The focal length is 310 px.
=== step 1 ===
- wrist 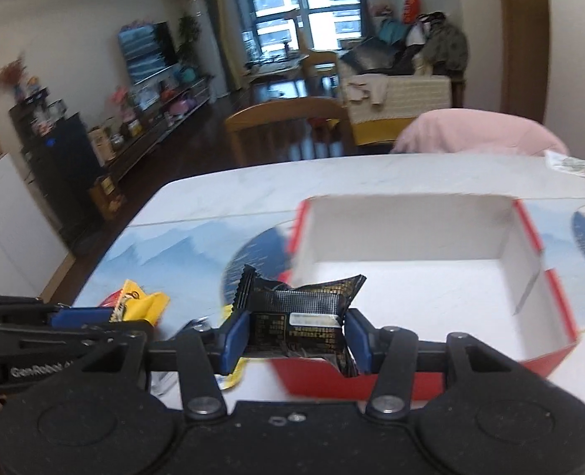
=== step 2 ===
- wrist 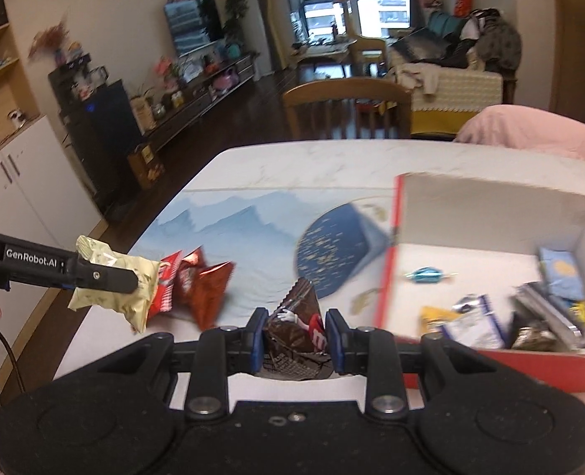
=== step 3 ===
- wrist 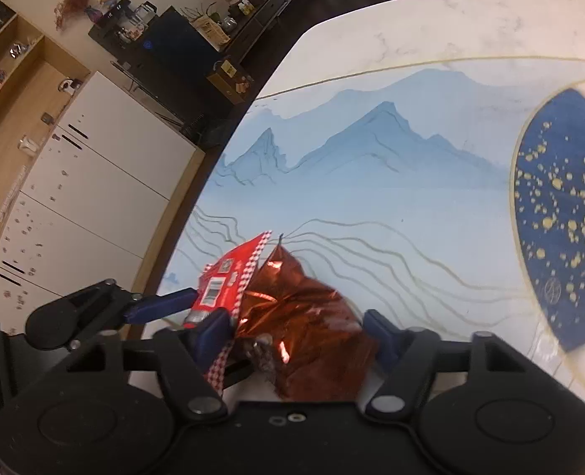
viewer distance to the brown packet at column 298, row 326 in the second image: 5 inches
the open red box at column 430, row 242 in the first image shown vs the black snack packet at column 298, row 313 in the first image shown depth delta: 10 inches
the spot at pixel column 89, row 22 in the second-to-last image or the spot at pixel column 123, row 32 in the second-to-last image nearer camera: the spot at pixel column 89, row 22 in the second-to-last image
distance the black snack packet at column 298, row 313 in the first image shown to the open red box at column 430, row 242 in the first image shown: 12 inches
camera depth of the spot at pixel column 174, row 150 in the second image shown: 109 inches
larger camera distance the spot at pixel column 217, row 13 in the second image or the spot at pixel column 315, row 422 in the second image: the spot at pixel column 217, row 13 in the second image
